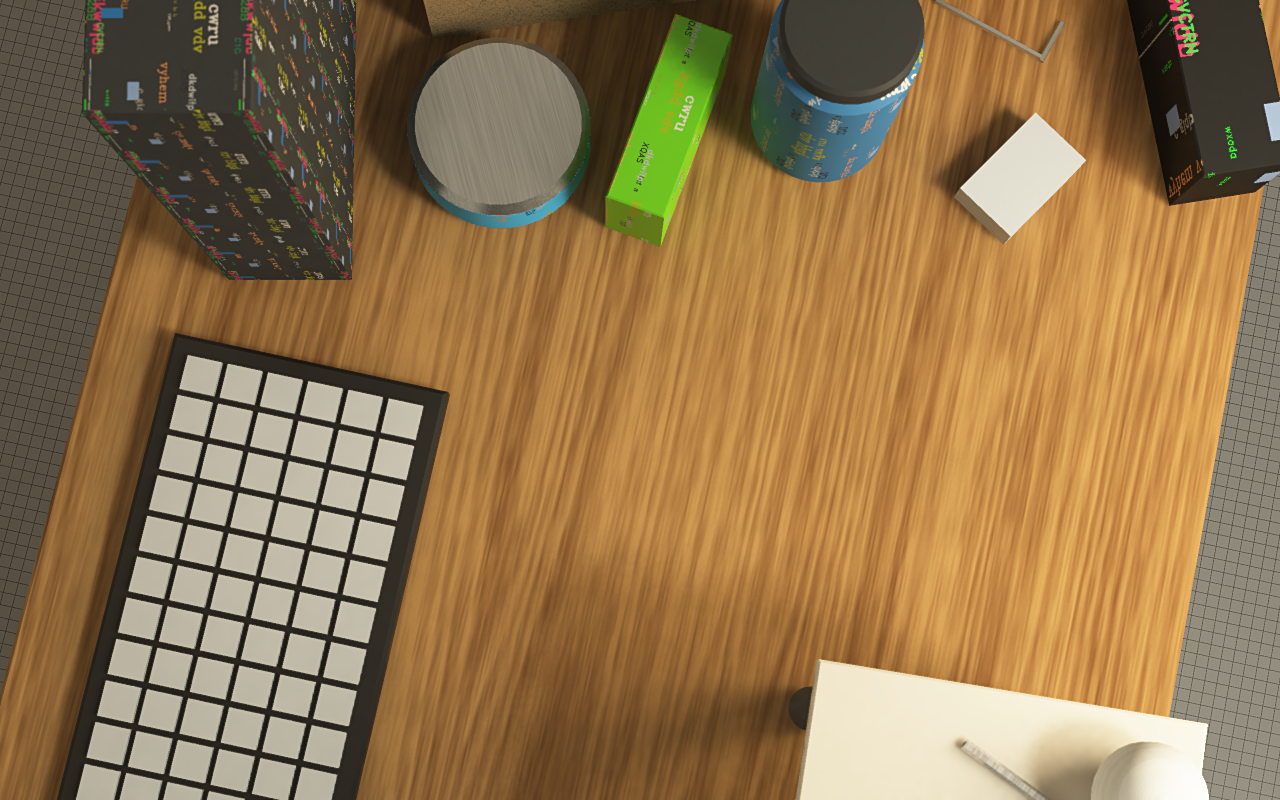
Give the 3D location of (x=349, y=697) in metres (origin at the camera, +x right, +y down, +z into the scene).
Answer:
(-0.131, 0.134, 0.927)

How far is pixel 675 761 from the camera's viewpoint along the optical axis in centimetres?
94.3

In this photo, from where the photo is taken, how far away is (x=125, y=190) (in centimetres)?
174.0

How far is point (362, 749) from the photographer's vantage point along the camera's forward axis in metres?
0.93

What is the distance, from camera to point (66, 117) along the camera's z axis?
1.75 m

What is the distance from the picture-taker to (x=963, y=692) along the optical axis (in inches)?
31.27

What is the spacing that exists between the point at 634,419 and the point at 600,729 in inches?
5.69

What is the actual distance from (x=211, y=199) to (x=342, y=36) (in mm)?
154

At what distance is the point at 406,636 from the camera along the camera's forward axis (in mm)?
949

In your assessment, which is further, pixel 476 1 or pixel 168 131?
pixel 476 1

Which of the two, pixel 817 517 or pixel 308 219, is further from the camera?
pixel 817 517

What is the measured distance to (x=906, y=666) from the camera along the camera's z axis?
951 mm

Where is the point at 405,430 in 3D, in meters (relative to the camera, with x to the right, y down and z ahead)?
(-0.108, 0.014, 0.945)

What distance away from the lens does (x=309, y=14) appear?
0.83 metres

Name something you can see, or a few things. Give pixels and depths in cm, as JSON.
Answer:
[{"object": "hex key", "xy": [1003, 36], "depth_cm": 99.3}, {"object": "box", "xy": [667, 130], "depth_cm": 92.3}]

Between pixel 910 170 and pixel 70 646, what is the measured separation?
0.45 metres

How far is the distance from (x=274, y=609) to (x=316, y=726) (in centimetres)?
5.6

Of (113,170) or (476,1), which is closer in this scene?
(476,1)
